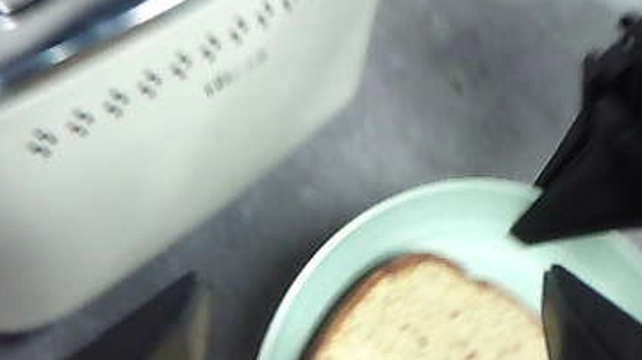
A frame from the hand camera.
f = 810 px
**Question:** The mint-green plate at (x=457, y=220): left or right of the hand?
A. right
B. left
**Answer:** A

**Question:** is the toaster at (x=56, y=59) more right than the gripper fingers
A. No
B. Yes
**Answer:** A

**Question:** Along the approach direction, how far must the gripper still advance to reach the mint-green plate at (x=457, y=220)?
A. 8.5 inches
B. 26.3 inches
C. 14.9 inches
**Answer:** A

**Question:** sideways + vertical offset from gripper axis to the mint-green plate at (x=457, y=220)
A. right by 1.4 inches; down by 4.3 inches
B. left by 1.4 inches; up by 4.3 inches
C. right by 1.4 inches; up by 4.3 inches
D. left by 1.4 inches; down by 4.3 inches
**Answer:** A

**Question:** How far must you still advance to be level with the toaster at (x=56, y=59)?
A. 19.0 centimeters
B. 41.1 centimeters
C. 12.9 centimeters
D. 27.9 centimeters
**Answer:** C

